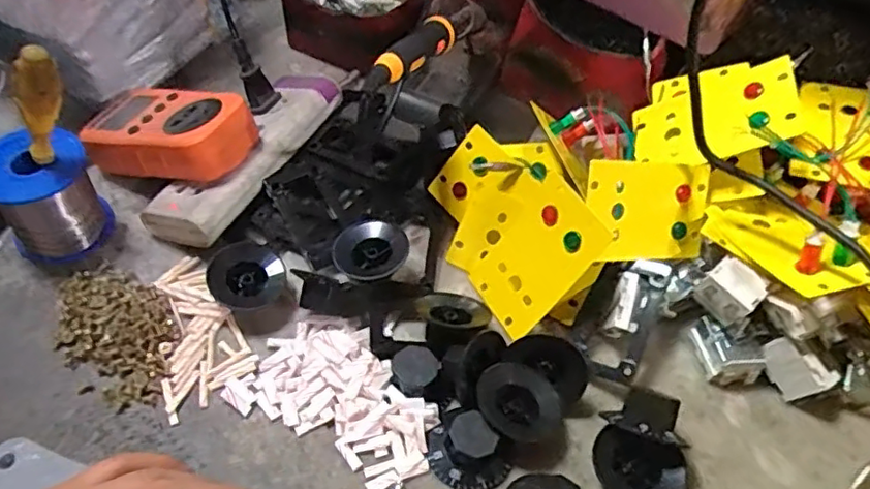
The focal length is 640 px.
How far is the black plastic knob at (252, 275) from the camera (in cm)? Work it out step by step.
Edge pixels: (205, 275), (287, 275)
Real span ≈ 5.3 cm
Apparent span = 287 - 205 = 82 px
Distance = focal length · real span / apparent span = 640 · 5.3 / 82 = 41.4 cm
